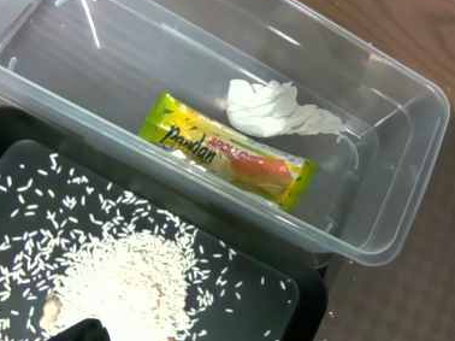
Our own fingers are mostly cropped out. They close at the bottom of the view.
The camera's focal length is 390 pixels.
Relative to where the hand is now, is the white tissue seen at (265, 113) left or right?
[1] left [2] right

1

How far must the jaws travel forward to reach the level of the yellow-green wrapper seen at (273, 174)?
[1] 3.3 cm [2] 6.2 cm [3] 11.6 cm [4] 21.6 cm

4

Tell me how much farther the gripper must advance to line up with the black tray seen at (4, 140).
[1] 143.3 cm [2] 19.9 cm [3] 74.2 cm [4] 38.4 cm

2

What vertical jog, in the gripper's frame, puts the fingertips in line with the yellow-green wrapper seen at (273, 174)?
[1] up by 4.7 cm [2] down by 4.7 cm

2

